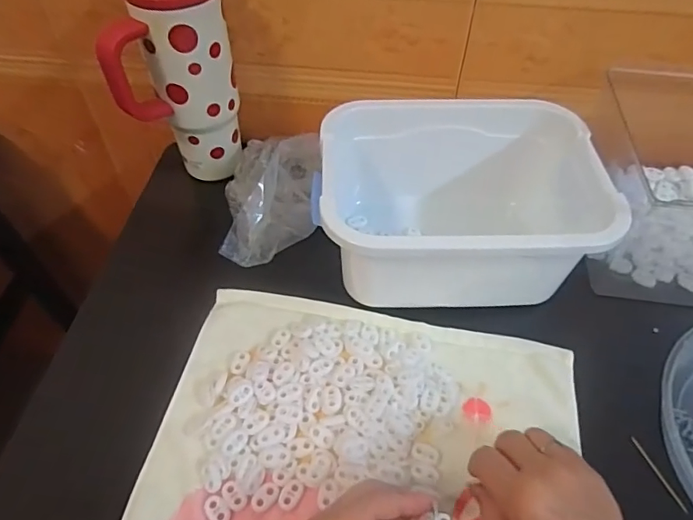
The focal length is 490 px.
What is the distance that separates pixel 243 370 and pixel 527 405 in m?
0.246

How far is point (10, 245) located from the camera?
31.22 inches

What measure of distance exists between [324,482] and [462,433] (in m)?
0.119

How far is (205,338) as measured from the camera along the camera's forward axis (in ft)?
1.479

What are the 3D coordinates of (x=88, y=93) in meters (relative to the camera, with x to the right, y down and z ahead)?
(-0.325, -0.210, 0.615)

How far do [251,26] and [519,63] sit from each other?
0.299 meters

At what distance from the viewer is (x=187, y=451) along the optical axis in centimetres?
38.3

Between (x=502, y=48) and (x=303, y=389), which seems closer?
(x=303, y=389)

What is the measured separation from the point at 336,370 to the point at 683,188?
442mm

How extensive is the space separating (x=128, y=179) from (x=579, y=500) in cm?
72.2

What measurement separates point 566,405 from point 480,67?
1.175ft

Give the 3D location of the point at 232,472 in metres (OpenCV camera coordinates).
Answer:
(-0.087, 0.163, 0.374)

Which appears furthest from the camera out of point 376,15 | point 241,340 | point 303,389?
point 376,15

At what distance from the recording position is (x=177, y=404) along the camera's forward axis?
0.411 metres

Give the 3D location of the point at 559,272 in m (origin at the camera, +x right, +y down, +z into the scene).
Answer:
(0.202, 0.012, 0.462)

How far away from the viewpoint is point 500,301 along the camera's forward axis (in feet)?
1.575

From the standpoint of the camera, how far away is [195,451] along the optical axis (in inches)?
15.09

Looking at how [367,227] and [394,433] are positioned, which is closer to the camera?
[394,433]

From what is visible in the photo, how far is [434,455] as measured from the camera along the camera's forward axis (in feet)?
1.262

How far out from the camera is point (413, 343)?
445mm

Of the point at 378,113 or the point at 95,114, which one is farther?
the point at 95,114

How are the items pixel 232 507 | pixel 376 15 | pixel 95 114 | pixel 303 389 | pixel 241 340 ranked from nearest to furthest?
pixel 232 507 < pixel 303 389 < pixel 241 340 < pixel 376 15 < pixel 95 114

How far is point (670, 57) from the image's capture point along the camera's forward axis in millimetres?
503
